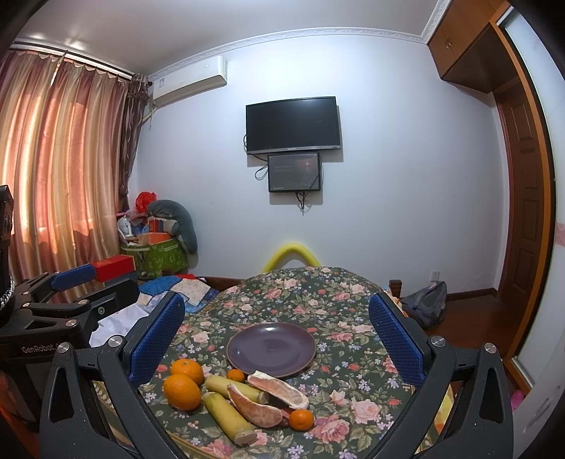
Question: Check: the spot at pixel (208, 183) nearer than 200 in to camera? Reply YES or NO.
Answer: YES

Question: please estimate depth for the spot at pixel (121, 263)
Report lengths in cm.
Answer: approx. 103.9 cm

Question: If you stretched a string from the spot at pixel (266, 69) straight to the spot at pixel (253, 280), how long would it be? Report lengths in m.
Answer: approx. 1.748 m

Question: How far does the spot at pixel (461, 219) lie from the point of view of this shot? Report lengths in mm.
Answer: approx. 1347 mm

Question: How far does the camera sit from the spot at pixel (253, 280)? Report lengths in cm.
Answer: approx. 92.4 cm

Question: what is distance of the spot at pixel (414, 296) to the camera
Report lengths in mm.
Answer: approx. 1334 mm

